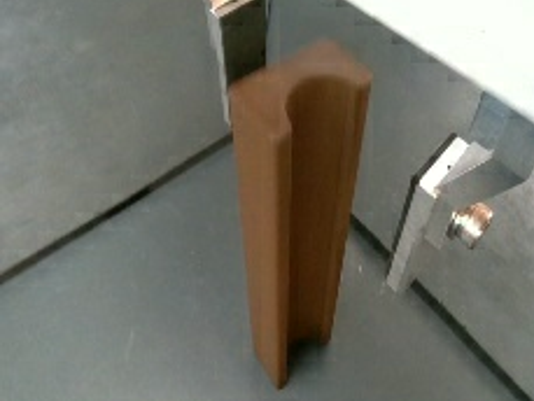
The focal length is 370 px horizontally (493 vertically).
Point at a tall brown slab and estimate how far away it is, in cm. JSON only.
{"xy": [287, 159], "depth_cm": 12.6}
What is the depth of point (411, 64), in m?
0.279
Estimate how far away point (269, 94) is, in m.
0.129
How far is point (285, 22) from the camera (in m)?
0.350
